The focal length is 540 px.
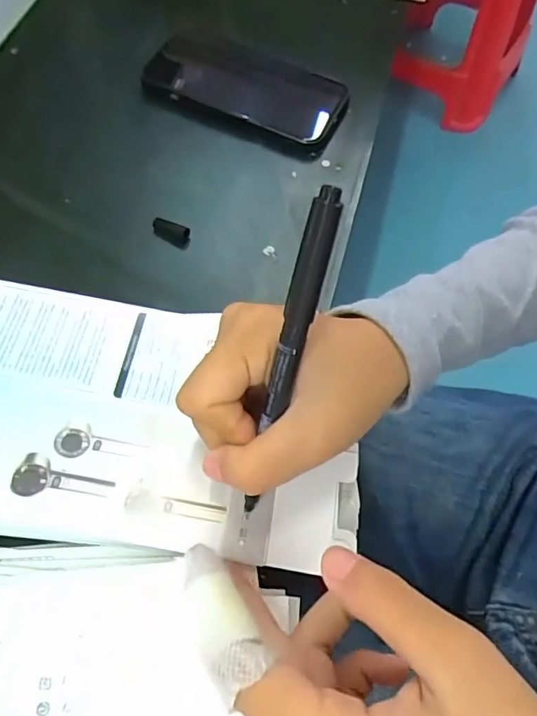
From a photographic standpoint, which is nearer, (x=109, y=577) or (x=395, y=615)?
(x=395, y=615)

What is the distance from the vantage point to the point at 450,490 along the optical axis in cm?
41.8

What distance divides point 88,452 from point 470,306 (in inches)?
7.53

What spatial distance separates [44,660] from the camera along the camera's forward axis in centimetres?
20.4

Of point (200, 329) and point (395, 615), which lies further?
point (200, 329)

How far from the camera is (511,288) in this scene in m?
0.274

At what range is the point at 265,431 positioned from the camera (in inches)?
8.19

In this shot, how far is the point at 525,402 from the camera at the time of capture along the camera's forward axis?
1.535 feet

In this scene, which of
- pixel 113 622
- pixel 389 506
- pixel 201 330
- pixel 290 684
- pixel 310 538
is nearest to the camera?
pixel 290 684

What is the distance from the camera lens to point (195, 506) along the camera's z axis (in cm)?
23.8

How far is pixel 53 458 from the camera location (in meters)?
0.239

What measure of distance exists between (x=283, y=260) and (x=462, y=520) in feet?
0.821

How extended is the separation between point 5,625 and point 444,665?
16.2 cm

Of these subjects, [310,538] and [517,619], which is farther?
[517,619]

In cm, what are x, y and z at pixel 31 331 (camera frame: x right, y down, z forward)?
(-12.0, -1.3, 26.8)

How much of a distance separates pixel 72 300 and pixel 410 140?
157.2 centimetres

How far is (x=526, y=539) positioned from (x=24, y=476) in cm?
32.6

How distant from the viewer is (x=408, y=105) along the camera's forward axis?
4.725 feet

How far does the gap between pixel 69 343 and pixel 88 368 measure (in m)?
0.018

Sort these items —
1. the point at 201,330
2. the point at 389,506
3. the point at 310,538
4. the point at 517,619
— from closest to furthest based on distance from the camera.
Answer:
the point at 310,538 → the point at 201,330 → the point at 517,619 → the point at 389,506

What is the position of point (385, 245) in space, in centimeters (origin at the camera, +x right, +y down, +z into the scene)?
(43.8, -42.4, 200.5)

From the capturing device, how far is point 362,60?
20.87 inches

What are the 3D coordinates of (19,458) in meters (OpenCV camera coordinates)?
(-0.111, 0.045, 0.237)
